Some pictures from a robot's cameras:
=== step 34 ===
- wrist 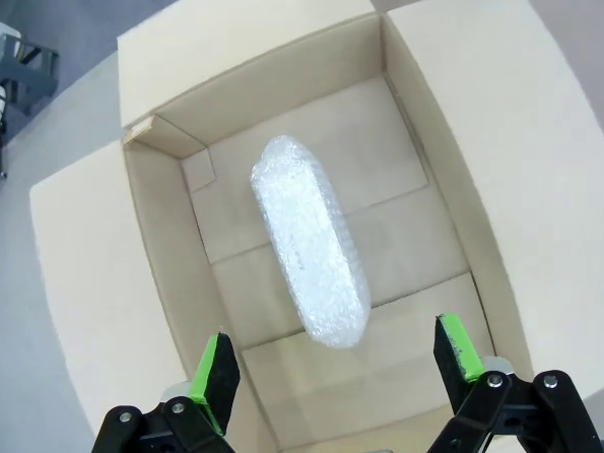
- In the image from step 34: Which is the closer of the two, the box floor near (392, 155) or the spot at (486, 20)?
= spot at (486, 20)
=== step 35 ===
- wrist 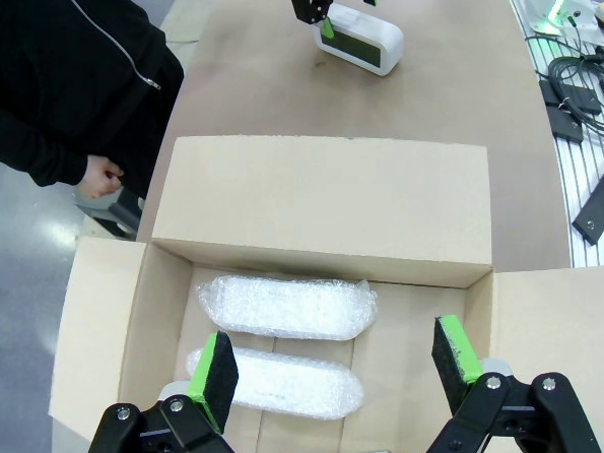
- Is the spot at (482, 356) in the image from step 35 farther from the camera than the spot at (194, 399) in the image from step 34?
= Yes.
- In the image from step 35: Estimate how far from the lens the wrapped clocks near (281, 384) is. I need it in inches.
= 12.9
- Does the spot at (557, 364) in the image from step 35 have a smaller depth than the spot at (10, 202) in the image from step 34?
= Yes.
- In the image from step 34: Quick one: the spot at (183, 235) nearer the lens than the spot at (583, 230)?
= No.
